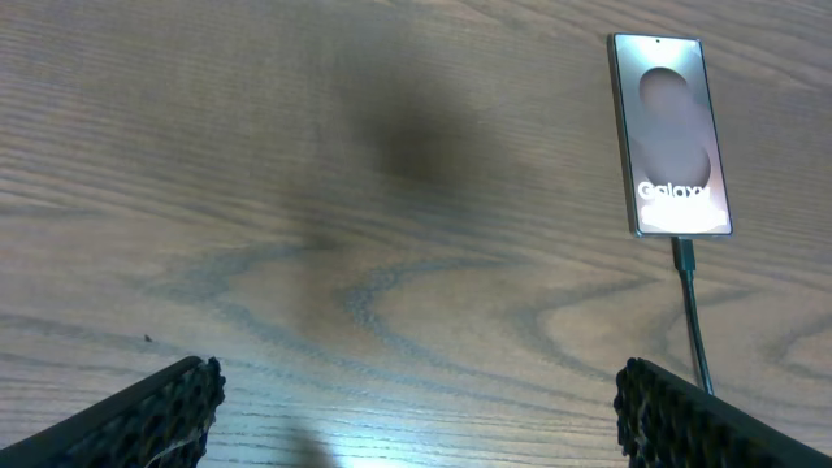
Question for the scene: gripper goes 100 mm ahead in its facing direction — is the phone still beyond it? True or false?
true

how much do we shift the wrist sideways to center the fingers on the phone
Probably 185 mm right.

